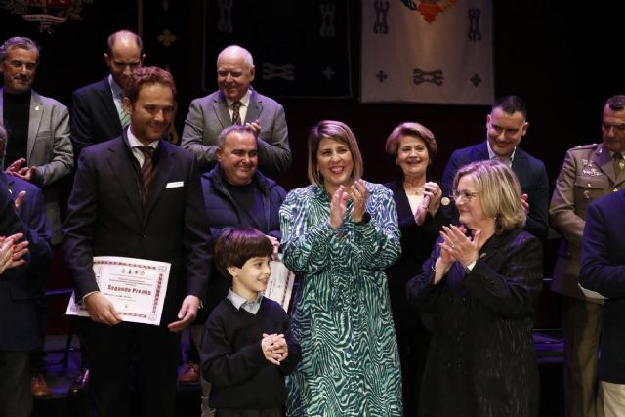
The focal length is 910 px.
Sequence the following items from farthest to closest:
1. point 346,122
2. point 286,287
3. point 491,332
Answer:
point 346,122 → point 286,287 → point 491,332

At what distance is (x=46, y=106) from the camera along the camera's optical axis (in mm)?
5105

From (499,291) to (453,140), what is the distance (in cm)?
450

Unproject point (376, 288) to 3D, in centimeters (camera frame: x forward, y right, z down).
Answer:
(420, 29, 37)

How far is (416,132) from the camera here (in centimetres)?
491

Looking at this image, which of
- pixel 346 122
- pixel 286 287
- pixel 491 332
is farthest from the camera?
pixel 346 122

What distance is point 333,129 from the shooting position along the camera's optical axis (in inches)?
168

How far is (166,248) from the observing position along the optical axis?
4207 mm

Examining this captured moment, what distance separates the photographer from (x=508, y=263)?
378 centimetres

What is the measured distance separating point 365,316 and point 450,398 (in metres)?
0.55

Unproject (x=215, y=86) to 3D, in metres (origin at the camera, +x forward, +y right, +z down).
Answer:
(7.08, -0.75, -0.95)

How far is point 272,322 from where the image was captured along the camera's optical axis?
3.85 meters

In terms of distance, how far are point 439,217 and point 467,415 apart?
1253 millimetres

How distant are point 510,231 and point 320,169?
0.96 meters

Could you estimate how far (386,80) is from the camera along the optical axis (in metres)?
7.54

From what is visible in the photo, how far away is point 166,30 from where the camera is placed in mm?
6887

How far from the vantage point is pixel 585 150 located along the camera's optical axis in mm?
5531

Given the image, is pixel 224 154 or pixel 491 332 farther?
pixel 224 154

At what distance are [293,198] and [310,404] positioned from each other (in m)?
0.95

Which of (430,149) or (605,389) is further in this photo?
(430,149)

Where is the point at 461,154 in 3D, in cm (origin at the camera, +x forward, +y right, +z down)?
(532, 87, -31)

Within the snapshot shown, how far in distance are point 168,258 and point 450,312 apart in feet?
4.32
